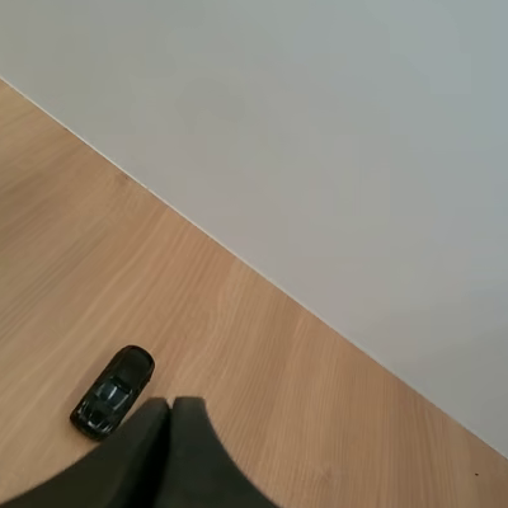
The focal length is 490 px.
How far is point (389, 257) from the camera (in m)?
0.44
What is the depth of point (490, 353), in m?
0.46
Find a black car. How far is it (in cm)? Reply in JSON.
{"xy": [98, 413], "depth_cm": 28.5}
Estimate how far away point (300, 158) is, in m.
0.41
